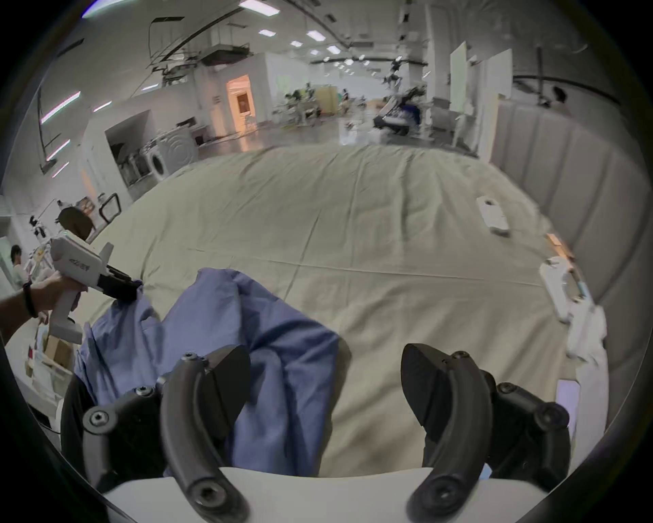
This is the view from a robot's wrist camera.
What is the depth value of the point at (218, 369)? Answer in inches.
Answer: About 2.8 inches
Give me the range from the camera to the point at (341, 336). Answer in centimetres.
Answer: About 20.0 centimetres
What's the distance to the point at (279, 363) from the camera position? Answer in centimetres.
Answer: About 17.0 centimetres
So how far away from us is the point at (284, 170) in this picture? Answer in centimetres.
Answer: About 56.7 centimetres
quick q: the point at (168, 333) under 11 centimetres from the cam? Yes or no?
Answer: No
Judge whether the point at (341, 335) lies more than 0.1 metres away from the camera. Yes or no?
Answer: Yes
